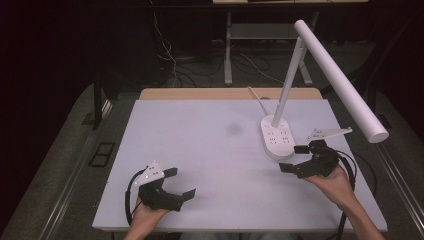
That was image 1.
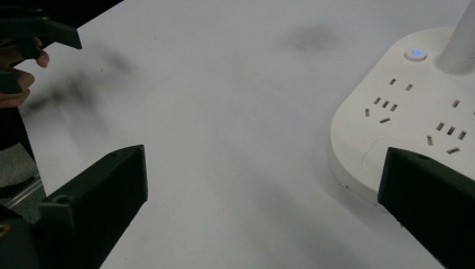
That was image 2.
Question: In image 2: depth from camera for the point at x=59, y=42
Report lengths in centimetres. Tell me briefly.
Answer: About 30.1 centimeters from the camera.

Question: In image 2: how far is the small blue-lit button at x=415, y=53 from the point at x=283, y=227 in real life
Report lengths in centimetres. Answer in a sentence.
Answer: I'd say 18.2 centimeters.

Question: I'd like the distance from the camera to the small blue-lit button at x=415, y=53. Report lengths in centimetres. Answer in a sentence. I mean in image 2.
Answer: The depth is 20.2 centimeters.

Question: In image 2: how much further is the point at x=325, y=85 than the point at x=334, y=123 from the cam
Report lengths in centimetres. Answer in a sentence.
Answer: It's 5.9 centimeters farther away.

